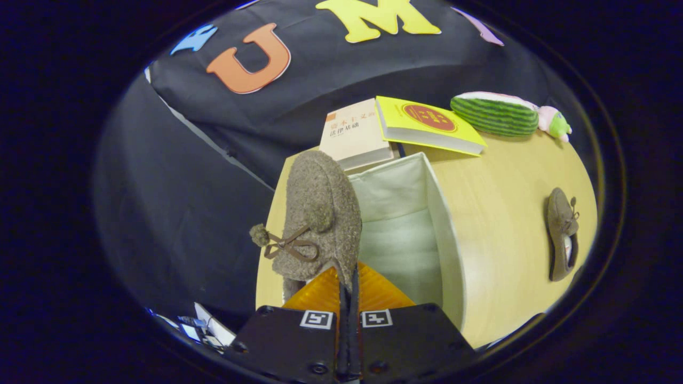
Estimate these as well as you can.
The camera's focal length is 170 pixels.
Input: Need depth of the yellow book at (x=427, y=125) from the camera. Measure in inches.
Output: approximately 11.7 in
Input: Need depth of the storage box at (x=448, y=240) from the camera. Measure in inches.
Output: approximately 7.1 in
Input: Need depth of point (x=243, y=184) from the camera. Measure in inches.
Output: approximately 30.5 in
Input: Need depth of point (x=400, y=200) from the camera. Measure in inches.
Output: approximately 11.3 in
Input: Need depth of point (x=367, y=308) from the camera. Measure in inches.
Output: approximately 2.8 in
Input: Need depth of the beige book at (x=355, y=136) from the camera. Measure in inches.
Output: approximately 14.4 in
